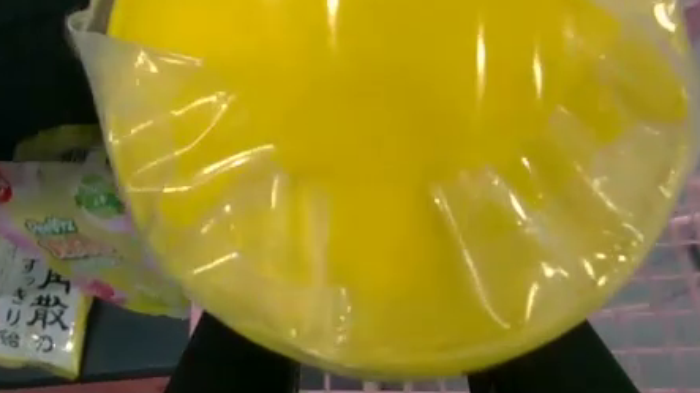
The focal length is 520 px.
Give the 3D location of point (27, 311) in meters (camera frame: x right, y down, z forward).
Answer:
(-0.321, 0.115, 0.508)

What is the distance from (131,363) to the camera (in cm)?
49.3

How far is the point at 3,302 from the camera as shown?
0.515 meters

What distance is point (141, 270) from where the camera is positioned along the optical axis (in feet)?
1.360

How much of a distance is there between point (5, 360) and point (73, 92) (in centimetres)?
28.2

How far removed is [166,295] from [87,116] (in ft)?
0.835

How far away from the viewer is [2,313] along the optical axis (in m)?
0.512

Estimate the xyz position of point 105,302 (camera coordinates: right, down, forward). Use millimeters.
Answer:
(-248, 108, 520)

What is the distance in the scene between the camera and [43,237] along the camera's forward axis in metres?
0.395

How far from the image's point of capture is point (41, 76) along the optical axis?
0.521 meters

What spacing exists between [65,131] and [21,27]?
0.165 metres

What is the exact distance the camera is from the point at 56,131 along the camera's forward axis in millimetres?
602

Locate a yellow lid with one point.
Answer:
(380,114)

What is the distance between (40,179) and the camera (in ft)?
1.183
